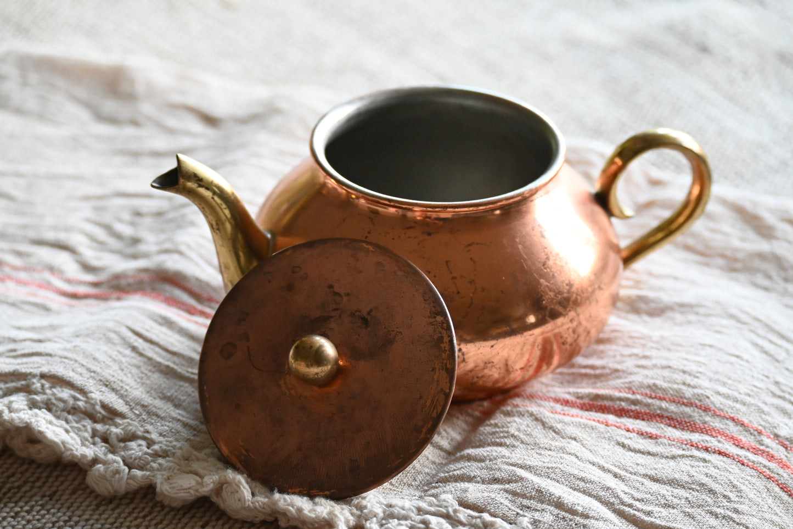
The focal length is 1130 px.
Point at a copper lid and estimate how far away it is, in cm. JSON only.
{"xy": [327, 368], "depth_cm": 38.4}
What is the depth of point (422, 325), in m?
0.393
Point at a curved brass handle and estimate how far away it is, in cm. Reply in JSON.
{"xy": [680, 213], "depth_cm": 48.1}
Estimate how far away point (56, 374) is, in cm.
43.6
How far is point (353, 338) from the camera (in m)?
0.395
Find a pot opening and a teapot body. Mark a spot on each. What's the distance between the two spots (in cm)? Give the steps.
Pot opening: pixel (438, 145), depth ≈ 50.9 cm
Teapot body: pixel (481, 265), depth ≈ 41.5 cm
Gap across the image ≈ 5.5 cm
Depth gap = 50.9 - 41.5 = 9.4 cm
Straight-line distance = √(gap across the image² + depth gap²) = √(5.5² + 9.4²) = 10.9 cm
